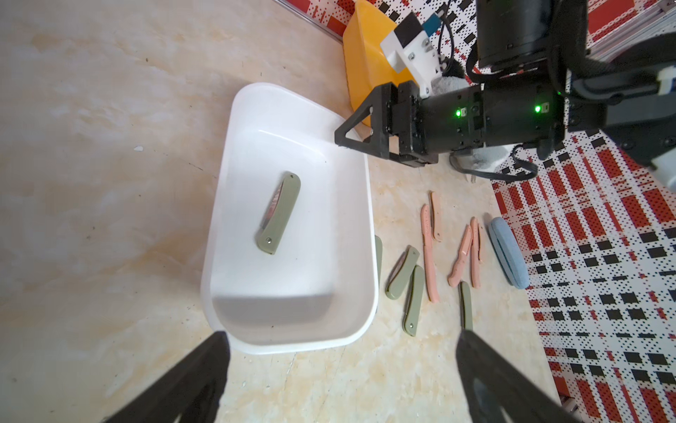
Input: Find the true width of the white oblong plastic box at (296,300).
Output: 6.4 inches.
Input: What is the depth value of the white oblong plastic box at (296,300)?
Output: 10.4 inches.
Input: Let me know the length of the white oblong plastic box at (296,300).
Output: 9.8 inches.
